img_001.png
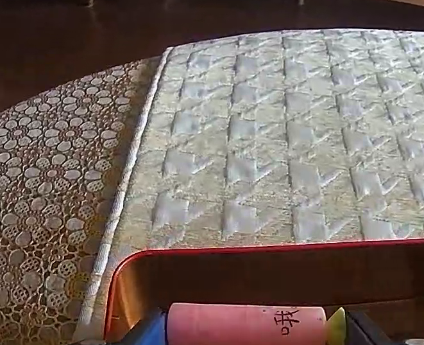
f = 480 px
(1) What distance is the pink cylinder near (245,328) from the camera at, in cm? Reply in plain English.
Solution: Somewhere near 14.6 centimetres.
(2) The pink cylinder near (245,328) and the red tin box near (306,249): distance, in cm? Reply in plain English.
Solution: ~6.4 centimetres
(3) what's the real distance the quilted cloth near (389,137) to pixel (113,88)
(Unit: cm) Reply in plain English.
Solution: It's about 23.9 centimetres.
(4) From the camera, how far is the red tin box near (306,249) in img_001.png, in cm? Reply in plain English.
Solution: Its depth is about 20.0 centimetres.
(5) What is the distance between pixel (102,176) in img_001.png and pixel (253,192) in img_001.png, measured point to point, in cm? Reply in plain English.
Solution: About 10.8 centimetres apart.
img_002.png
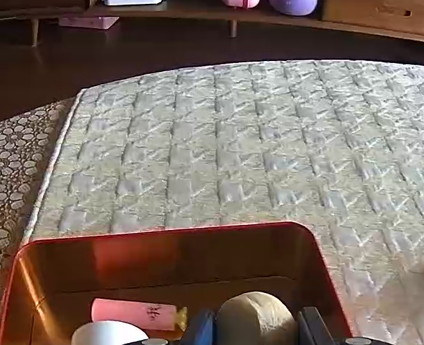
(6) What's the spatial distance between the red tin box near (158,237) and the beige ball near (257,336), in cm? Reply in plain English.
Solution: Somewhere around 16.6 centimetres.
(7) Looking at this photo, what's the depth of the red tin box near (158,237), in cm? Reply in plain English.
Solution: Somewhere near 28.4 centimetres.
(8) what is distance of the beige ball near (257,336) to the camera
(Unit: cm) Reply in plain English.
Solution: I'd say 12.4 centimetres.
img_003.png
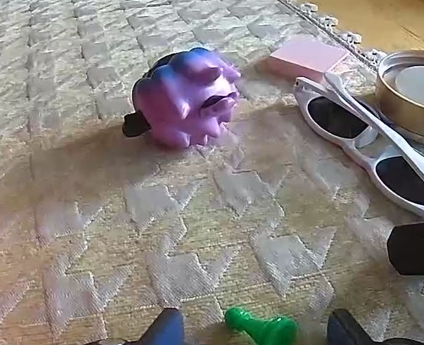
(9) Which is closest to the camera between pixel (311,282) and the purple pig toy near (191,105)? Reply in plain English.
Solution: Pixel (311,282) is the nearer one.
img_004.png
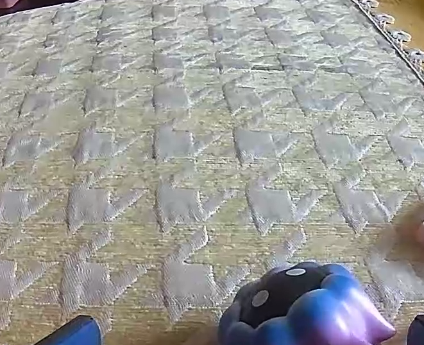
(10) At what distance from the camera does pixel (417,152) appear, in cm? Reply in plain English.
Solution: Looks like 25.3 centimetres.
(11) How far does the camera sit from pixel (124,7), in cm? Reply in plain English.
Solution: The camera is 40.3 centimetres from pixel (124,7).
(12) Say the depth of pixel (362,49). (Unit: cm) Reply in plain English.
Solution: Its depth is about 34.6 centimetres.
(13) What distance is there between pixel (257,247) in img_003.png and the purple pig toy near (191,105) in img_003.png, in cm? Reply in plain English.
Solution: Roughly 7.3 centimetres.
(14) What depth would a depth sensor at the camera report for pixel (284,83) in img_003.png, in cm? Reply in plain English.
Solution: It's 30.2 centimetres away.
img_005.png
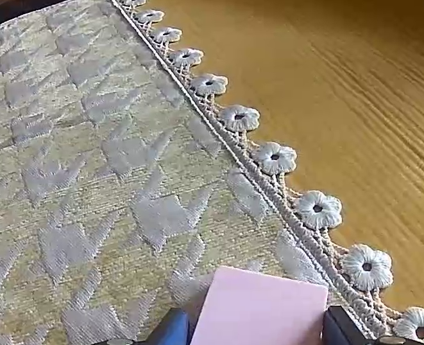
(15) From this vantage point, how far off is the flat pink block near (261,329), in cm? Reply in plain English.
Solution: 13.9 centimetres or so.
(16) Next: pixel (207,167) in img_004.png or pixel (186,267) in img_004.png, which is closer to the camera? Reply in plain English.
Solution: Pixel (186,267) in img_004.png is the nearer one.
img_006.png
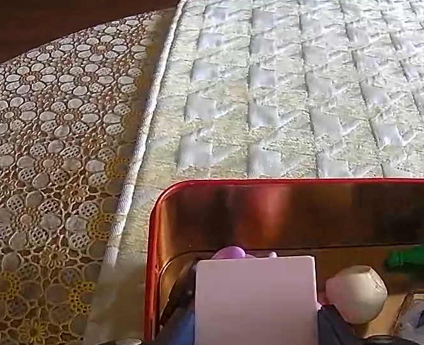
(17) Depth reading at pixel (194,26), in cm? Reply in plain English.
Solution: About 40.7 centimetres.
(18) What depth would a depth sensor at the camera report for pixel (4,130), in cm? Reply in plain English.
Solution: I'd estimate 32.4 centimetres.
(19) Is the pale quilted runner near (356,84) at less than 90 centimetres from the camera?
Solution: Yep.
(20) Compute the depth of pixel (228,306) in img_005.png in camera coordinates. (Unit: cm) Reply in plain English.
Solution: 14.6 centimetres from the camera.
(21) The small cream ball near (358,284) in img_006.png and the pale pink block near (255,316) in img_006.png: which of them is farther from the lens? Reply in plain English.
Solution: The farther one is the small cream ball.
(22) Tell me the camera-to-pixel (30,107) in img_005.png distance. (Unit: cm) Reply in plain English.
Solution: The camera is 27.2 centimetres from pixel (30,107) in img_005.png.
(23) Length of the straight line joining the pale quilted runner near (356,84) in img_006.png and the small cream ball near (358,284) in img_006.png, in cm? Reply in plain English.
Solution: Estimated: 20.6 centimetres.
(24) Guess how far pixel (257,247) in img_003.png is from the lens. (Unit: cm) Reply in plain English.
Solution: I'd estimate 19.7 centimetres.
